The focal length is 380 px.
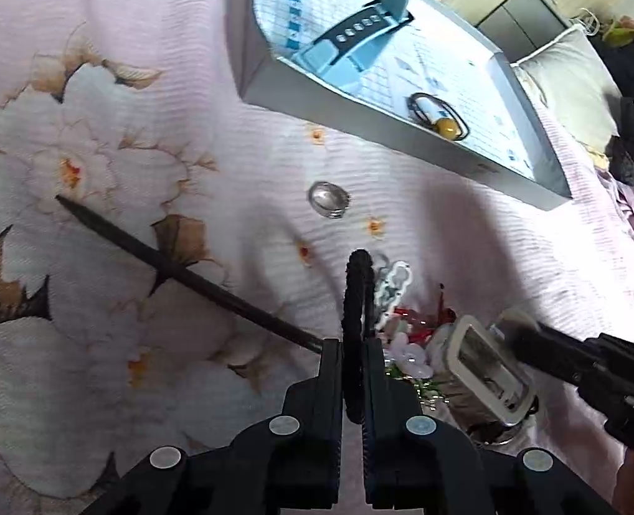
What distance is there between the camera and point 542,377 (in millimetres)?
230

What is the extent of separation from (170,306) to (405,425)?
0.285ft

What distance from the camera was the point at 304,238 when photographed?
18.2 centimetres

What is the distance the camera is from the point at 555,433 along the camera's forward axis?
0.695ft

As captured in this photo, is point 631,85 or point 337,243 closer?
point 337,243

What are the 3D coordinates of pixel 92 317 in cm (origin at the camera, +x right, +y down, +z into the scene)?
(-7.0, 1.9, 10.3)

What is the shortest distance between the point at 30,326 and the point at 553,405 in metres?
0.30

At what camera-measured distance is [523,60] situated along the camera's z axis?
776mm

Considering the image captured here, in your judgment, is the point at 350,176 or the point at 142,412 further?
the point at 350,176

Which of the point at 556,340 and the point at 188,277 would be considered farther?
the point at 556,340

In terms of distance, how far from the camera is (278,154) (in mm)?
194

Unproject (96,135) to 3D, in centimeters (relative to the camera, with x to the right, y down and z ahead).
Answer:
(-8.8, -4.7, 12.8)

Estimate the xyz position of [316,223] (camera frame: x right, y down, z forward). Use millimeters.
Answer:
(0, -17, 191)

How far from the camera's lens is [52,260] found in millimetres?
102

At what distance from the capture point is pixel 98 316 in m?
0.10

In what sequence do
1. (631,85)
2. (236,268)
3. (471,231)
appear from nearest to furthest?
(236,268) < (471,231) < (631,85)

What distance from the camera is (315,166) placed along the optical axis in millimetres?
206

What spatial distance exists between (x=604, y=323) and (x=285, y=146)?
39.1cm

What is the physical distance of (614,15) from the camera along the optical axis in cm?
95.5

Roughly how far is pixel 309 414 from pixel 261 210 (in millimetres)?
107

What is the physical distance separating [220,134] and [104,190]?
0.07m

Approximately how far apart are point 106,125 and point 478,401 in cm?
19.9

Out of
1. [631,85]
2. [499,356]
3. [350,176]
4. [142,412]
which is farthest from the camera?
[631,85]
